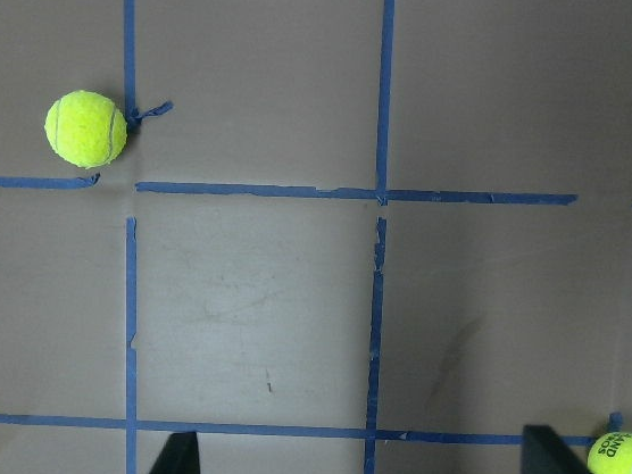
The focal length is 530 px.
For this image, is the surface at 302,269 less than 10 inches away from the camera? no
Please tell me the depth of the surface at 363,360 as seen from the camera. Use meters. ~0.516 meters
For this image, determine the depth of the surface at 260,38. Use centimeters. ~49.2 centimeters
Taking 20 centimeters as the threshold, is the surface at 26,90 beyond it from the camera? yes
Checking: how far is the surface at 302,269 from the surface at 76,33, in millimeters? ~306 millimeters
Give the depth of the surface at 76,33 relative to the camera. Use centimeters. ~49.5 centimeters
